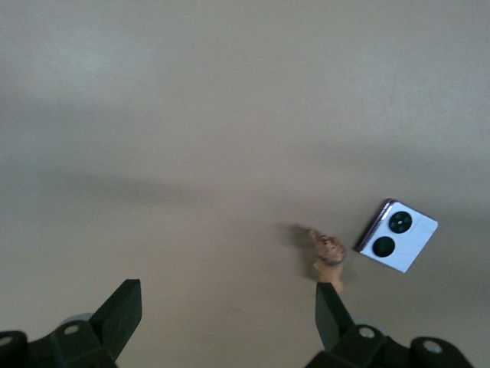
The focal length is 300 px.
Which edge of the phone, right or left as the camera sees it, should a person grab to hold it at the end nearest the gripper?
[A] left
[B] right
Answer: [A] left
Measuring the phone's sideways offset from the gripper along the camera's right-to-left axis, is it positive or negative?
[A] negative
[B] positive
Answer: [A] negative
